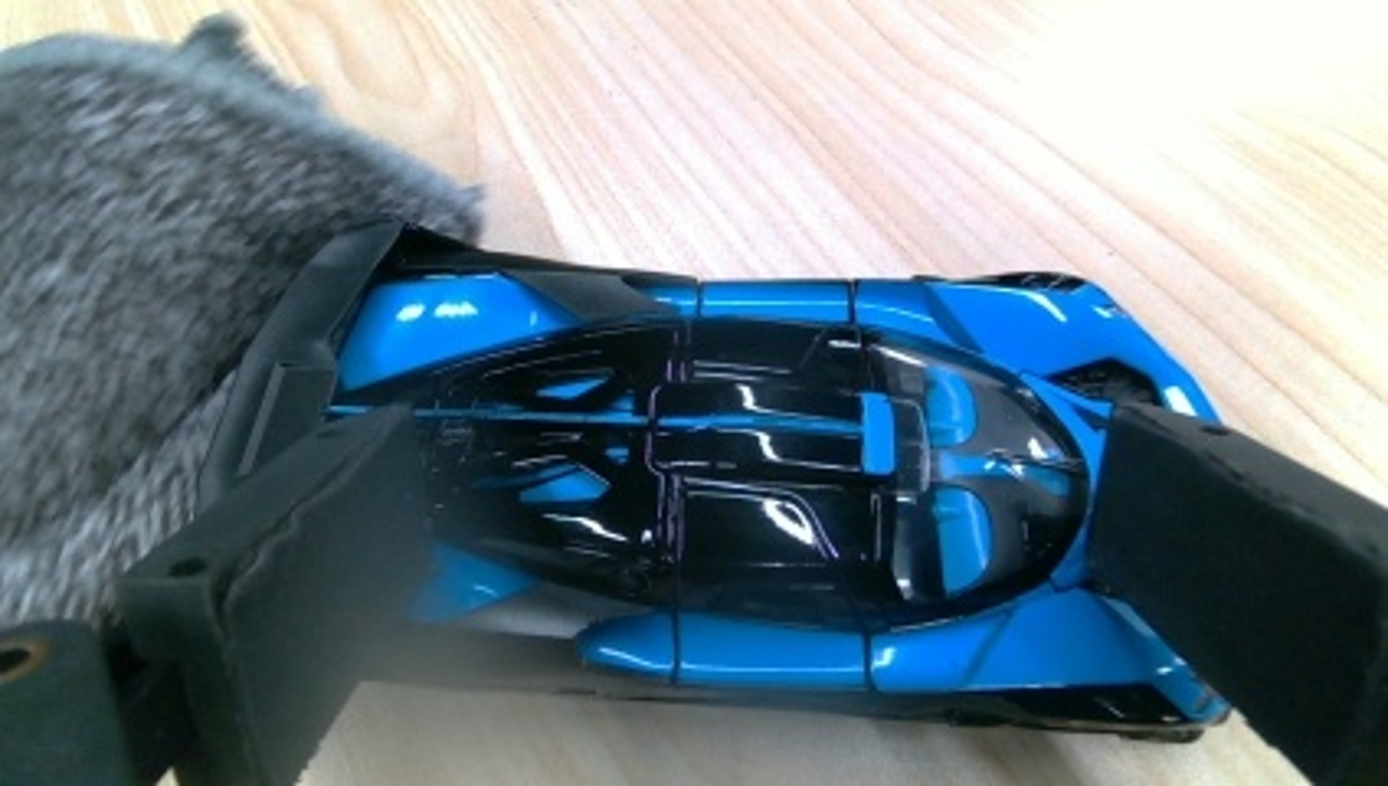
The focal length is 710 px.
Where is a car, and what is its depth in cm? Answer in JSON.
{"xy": [757, 469], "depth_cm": 9.1}
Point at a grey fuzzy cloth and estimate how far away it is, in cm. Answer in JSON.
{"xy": [184, 175], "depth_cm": 11.2}
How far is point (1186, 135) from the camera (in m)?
0.160
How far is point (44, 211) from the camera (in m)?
0.107
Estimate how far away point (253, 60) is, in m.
0.184
